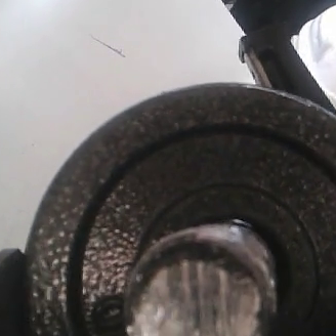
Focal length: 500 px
What is the direct line distance between the plate at (233,162) and the spot at (213,171) (mm)? -> 5 mm
is the camera less than 300 mm away from the plate at (233,162) -> yes
dist the spot at (17,172) to the spot at (105,299) (mm)? -> 182 mm
What depth would a depth sensor at the camera report for the spot at (29,185) (mm)? -> 282 mm
From the camera's point of view, is the spot at (17,172) more than 200 mm away? -> yes
depth of the spot at (213,171)
Report lengths in mm. -> 113 mm
What is the distance between the camera and the spot at (105,299) (mm)? -> 114 mm
Quick sanity check: the spot at (321,30) more than 300 mm out from the camera? -> yes
